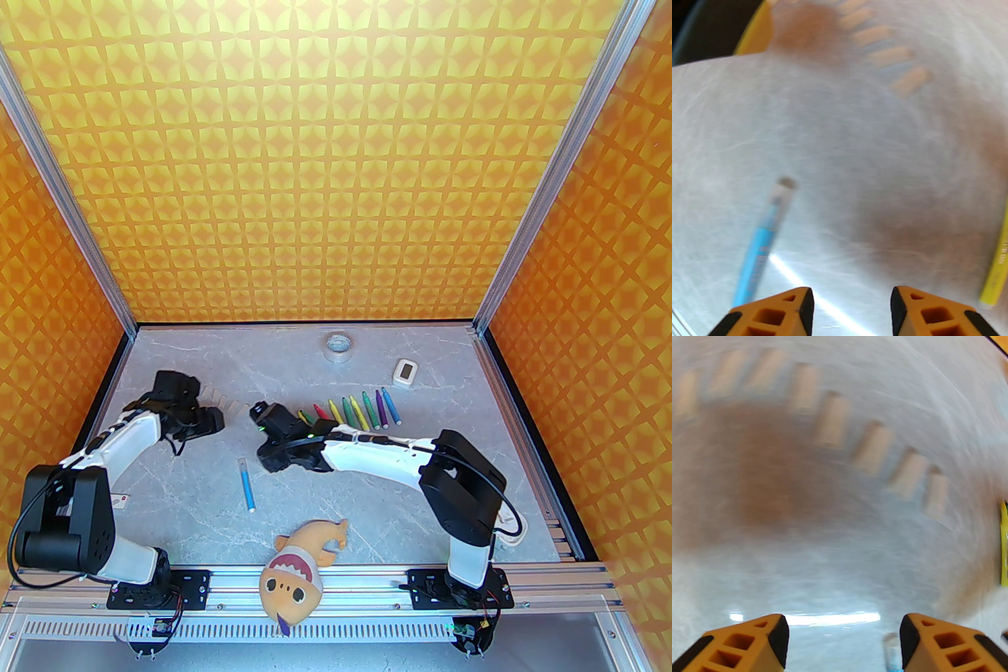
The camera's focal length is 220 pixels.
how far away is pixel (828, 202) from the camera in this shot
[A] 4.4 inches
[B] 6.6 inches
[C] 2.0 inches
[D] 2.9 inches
B

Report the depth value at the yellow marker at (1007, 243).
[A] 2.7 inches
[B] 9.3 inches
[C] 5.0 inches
C

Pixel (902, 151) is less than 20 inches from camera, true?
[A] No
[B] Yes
B

